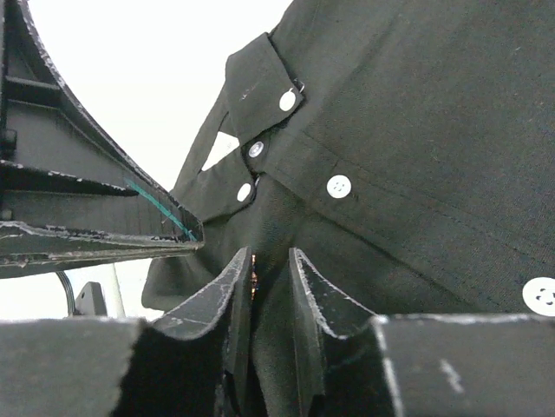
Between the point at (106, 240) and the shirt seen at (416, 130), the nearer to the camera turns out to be the point at (106, 240).
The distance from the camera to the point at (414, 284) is 5 inches.
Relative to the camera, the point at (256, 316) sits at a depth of 6 inches.
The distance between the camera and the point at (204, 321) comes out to 3 inches.
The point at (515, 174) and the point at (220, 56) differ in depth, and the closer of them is the point at (515, 174).
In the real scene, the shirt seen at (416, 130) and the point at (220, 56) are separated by 9 inches, point to point.
